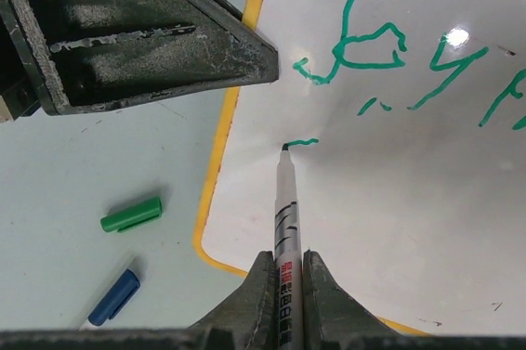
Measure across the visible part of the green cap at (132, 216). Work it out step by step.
True size ≈ 4.2 cm
Endpoints: (102, 229), (161, 205)
Apparent size = √((161 - 102)² + (229 - 205)²) = 64 px
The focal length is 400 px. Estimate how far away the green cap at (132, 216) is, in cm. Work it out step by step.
Distance = focal length · true size / apparent size = 400 · 4.2 / 64 = 26.2 cm
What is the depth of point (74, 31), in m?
0.140
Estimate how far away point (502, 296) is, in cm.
23.4
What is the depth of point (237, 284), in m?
0.286
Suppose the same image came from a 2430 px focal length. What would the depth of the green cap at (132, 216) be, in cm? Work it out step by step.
Distance = focal length · true size / apparent size = 2430 · 4.2 / 64 = 159.5 cm
